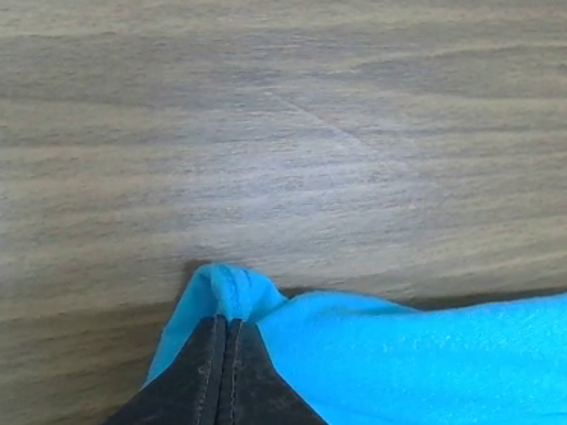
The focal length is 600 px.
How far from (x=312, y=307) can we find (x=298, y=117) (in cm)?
5.3

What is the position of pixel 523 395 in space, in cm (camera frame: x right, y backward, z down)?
(7.8, -19.1, 5.9)

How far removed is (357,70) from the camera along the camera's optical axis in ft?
0.569

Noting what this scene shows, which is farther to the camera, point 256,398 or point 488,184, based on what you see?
point 488,184

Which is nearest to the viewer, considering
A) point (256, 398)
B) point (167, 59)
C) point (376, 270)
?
point (256, 398)

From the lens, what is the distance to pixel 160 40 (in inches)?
5.98

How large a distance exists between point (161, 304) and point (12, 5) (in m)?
0.080

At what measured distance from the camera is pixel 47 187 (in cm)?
14.3

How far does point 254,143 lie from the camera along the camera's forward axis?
6.41 inches

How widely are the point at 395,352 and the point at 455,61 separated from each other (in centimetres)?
8.9

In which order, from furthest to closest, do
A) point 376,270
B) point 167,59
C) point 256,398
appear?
1. point 376,270
2. point 167,59
3. point 256,398

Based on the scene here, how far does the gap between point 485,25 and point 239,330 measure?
0.124 m

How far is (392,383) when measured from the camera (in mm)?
173

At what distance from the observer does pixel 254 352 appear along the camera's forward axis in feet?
0.372

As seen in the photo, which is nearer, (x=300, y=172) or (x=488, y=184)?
(x=300, y=172)

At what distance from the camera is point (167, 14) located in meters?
0.152

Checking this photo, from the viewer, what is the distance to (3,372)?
14.1 cm

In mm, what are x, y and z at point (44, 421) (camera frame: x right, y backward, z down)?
(-61, -145, 54)

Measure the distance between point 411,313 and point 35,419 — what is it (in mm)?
108

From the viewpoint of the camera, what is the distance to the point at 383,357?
0.170 meters

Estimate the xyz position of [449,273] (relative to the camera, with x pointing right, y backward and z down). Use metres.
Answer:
(0.052, -0.190, 0.020)

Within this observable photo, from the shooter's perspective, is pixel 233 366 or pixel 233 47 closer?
pixel 233 366

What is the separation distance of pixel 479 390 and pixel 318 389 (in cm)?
5.5
